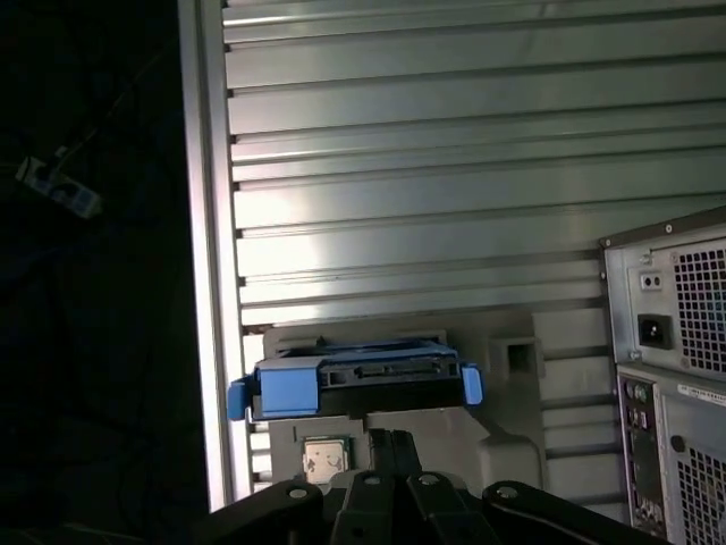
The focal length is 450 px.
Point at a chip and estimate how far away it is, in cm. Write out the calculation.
Position in the image: (327, 459)
Edge pixels: (303, 459), (352, 459)
Span in pixels = 352 − 303 = 49 px
Real span ≈ 3.7 cm
Depth = focal length × real span ÷ span in pixels = 450 × 3.7 ÷ 49 = 34.0 cm
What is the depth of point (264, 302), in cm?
36.9
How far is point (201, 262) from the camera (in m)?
0.368
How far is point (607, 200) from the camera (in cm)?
37.2
